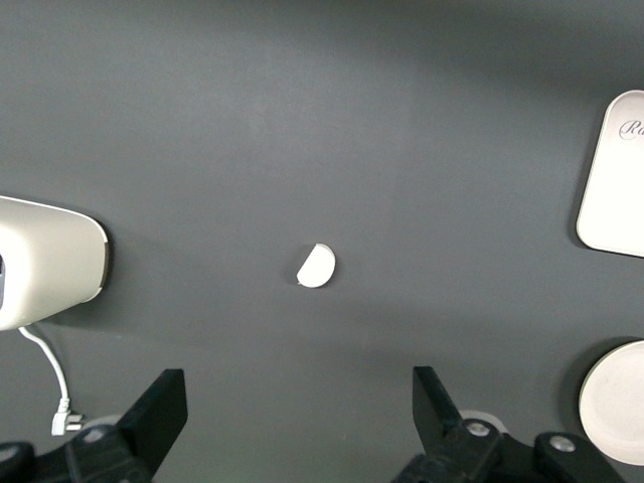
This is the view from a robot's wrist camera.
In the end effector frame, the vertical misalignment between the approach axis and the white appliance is 0.018 meters up.
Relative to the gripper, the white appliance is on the left.
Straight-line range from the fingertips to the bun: 0.391 meters.
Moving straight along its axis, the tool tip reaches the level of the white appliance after 0.290 meters.
